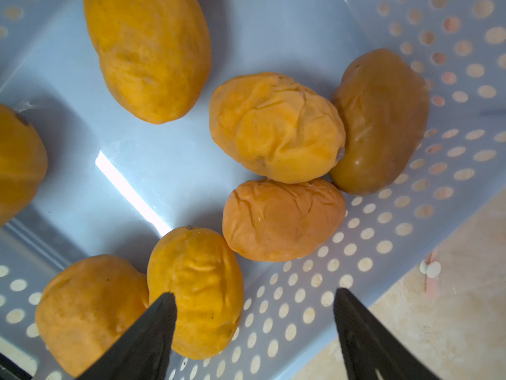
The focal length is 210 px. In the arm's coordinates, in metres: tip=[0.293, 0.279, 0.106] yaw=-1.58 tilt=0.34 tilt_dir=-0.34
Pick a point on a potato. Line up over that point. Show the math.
Potato: at (202, 278)
Going straight down, the gripper lands at: (249, 257)
Offset right in the image ≈ -0.030 m
Offset up in the image ≈ -0.011 m
Image right, in the arm's axes = (cos(yaw), sin(yaw)) = (cos(-1.58), sin(-1.58)) = (-0.009, -1.000)
Image up, in the arm's axes = (-sin(yaw), cos(yaw)) = (1.000, -0.009)
Move = offset right × image right + offset up × image up = -0.030 × (-0.009, -1.000) + (-0.011) × (1.000, -0.009) = (-0.011, 0.030) m
Goal = tip + move = (0.293, 0.279) + (-0.011, 0.030) = (0.282, 0.309) m
Distance to move = √((-0.011)² + 0.030²) = 0.032 m
Already lined up (within 0.02 m)? 0.032 ≥ 0.02, so no
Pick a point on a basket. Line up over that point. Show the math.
Basket: at (473, 97)
Going straight down, the gripper lands at: (249, 257)
Offset right in the image ≈ 0.133 m
Offset up in the image ≈ 0.092 m
Image right, in the arm's axes = (cos(yaw), sin(yaw)) = (cos(-1.58), sin(-1.58)) = (-0.009, -1.000)
Image up, in the arm's axes = (-sin(yaw), cos(yaw)) = (1.000, -0.009)
Move = offset right × image right + offset up × image up = 0.133 × (-0.009, -1.000) + 0.092 × (1.000, -0.009) = (0.091, -0.134) m
Goal = tip + move = (0.293, 0.279) + (0.091, -0.134) = (0.384, 0.145) m
Distance to move = √(0.091² + (-0.134)²) = 0.162 m
Already lined up (within 0.02 m)? 0.162 ≥ 0.02, so no
